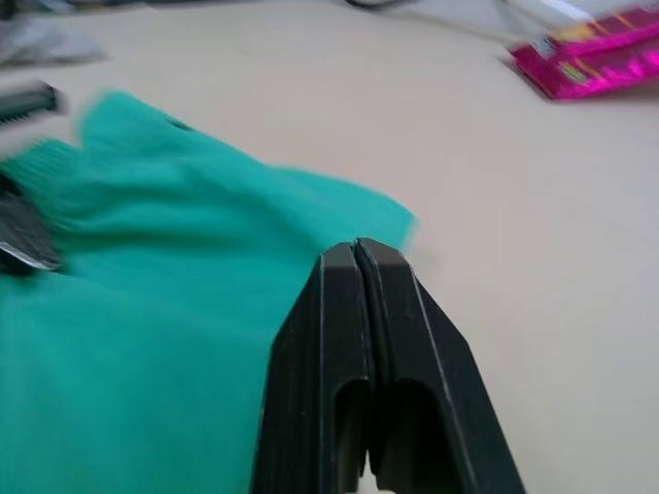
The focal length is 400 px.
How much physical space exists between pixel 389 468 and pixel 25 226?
0.587ft

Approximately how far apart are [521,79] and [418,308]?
0.453 meters

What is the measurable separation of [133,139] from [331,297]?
18.9 centimetres

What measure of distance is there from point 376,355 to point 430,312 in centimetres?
1.3

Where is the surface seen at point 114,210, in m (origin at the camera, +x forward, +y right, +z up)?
(0.184, -0.099, 0.016)

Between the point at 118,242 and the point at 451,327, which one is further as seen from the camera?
the point at 118,242

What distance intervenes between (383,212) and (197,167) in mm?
87

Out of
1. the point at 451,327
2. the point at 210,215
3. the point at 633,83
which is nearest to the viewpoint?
the point at 451,327

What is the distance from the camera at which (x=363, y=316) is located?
66 mm

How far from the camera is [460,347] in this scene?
64 mm

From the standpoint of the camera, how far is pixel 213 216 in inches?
6.79

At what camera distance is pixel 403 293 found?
6.9cm

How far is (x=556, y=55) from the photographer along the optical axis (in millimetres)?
400

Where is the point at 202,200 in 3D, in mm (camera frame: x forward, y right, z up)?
(177, -56, 19)

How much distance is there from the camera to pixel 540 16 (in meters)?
0.486

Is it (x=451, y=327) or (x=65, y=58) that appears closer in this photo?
(x=451, y=327)

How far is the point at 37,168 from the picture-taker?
19.8 cm

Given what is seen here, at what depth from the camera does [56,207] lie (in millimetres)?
184

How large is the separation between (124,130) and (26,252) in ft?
0.283

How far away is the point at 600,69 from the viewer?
358 millimetres

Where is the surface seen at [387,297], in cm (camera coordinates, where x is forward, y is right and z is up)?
(6.7, 0.9, -0.9)

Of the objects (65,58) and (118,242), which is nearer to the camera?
(118,242)

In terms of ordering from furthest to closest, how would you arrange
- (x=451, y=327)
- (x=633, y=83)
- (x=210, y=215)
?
(x=633, y=83)
(x=210, y=215)
(x=451, y=327)
